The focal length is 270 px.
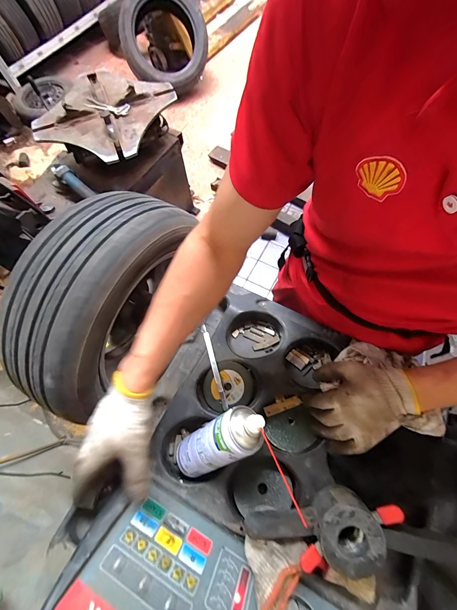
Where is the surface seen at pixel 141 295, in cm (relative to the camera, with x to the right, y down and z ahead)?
(-24.5, -2.6, 74.9)

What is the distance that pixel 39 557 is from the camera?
0.616 meters

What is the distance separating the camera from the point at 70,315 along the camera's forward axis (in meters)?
0.464

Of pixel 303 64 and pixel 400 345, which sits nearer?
pixel 303 64

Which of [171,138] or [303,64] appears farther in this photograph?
[171,138]

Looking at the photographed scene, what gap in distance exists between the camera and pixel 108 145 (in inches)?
43.58

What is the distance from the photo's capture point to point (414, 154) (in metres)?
0.181

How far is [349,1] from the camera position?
0.146m

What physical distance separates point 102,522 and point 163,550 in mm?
91

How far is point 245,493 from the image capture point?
451 millimetres

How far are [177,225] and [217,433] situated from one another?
45.0 cm

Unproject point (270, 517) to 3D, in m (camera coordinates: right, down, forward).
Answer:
(0.058, 0.295, 0.372)

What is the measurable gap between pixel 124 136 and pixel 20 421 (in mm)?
1345

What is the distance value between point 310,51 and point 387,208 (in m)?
0.125

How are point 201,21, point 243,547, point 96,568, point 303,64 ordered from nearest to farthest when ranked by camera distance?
point 303,64, point 96,568, point 243,547, point 201,21

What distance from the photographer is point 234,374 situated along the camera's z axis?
527 millimetres

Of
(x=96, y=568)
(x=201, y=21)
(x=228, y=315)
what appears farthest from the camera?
(x=201, y=21)

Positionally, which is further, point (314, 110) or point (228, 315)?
point (228, 315)

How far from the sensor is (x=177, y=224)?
622 mm

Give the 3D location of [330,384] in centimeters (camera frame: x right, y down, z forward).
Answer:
(17.7, 13.7, 46.3)

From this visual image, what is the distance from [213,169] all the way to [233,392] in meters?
1.899

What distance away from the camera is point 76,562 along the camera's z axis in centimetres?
31.8

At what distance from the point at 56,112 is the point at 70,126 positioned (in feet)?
0.339
